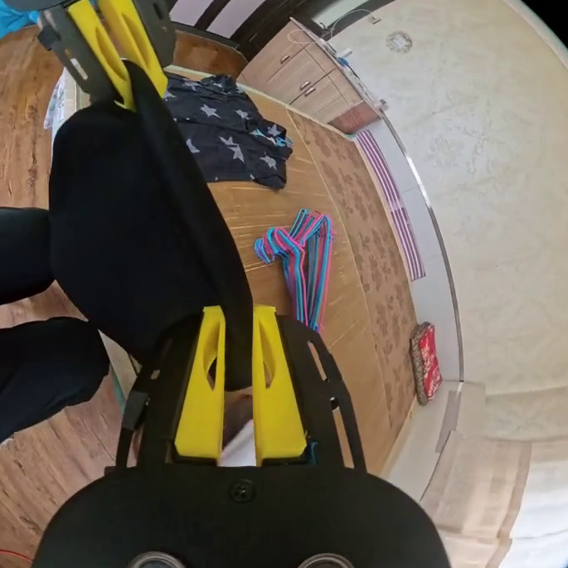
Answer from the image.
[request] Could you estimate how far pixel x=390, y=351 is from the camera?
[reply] 1.044 m
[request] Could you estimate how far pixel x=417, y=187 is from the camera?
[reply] 1.368 m
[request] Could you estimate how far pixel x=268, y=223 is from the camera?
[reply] 0.596 m
